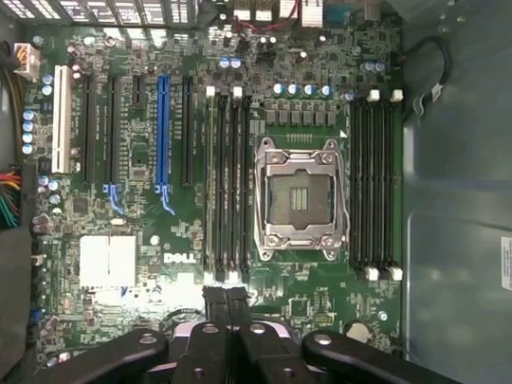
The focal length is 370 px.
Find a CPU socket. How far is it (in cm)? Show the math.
Pixel: (300, 199)
Opposite edges: (301, 150), (301, 249)
Span in pixels = 249 - 150 = 99 px
Real span ≈ 8.3 cm
Distance = focal length × real span / span in pixels = 370 × 8.3 / 99 = 31.0 cm
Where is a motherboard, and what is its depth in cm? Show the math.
Pixel: (218, 155)
Opposite edges: (38, 196), (399, 188)
Span in pixels = √((399 - 38)² + (196 - 188)²) = 361 px
Real span ≈ 30.5 cm
Distance = focal length × real span / span in pixels = 370 × 30.5 / 361 = 31.3 cm
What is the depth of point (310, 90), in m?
0.313
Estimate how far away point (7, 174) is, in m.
0.275
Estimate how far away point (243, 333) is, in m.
0.109
